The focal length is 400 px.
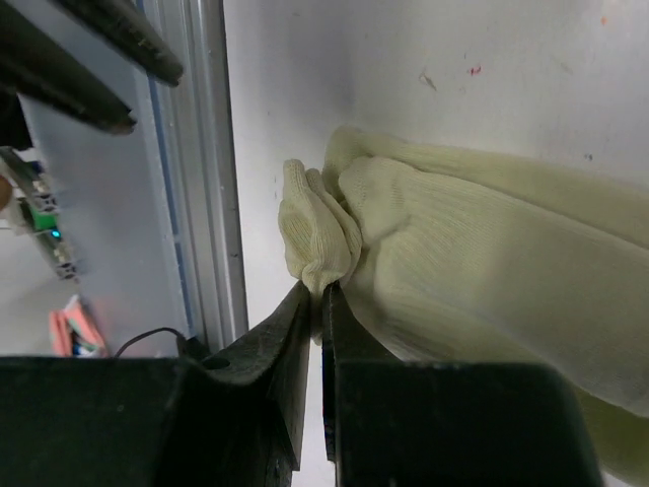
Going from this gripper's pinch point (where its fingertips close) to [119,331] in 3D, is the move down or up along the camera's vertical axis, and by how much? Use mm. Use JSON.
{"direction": "down", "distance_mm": 103}

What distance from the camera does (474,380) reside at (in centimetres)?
3.2

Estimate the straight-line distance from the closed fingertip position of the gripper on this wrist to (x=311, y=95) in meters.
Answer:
0.074

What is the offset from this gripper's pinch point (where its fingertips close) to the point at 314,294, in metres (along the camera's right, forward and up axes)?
(-0.001, -0.015, 0.001)

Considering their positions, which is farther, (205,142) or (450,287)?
(205,142)

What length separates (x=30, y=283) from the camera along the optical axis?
1028 millimetres

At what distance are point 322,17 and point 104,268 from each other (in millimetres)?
459

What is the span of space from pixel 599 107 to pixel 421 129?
0.047 metres

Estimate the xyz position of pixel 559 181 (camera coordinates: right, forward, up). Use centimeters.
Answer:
(5.4, 9.4, 1.4)

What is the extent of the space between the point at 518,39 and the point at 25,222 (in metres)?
0.837

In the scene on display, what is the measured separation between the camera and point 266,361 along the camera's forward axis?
0.253 ft

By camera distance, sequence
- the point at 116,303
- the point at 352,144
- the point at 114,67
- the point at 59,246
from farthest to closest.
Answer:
the point at 59,246 → the point at 116,303 → the point at 114,67 → the point at 352,144

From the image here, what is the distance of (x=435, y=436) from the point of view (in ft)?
0.098

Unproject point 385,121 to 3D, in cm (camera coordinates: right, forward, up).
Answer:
(1.7, 13.0, 3.9)

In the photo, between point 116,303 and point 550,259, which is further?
point 116,303

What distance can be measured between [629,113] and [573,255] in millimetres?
32

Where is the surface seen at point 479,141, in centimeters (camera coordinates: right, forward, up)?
(4.0, 10.9, 2.8)

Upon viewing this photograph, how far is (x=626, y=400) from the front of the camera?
8.9 cm

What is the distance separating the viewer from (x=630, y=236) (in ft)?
0.282

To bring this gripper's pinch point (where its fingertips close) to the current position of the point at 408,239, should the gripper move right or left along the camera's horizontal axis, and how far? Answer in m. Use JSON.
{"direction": "right", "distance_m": 0.027}

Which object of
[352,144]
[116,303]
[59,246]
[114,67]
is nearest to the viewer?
[352,144]

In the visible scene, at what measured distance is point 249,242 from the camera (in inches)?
8.52

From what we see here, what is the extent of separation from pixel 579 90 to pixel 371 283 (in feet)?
0.248

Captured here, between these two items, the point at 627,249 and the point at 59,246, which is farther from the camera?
the point at 59,246

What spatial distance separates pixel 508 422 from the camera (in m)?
0.030

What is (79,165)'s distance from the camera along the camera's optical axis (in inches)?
17.31

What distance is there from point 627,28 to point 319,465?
24.3 centimetres
